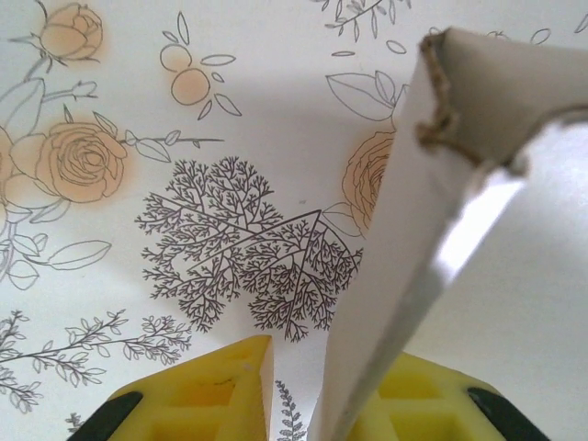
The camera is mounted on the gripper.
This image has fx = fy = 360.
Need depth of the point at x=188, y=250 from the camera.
~4.8 inches

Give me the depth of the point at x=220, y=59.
~4.6 inches

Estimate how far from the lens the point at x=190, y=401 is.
~2.7 inches

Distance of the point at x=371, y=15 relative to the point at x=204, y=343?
~5.0 inches

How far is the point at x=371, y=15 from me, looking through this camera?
~4.8 inches

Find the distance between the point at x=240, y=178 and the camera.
~4.8 inches

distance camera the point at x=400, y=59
~4.9 inches

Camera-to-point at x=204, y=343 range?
~4.9 inches

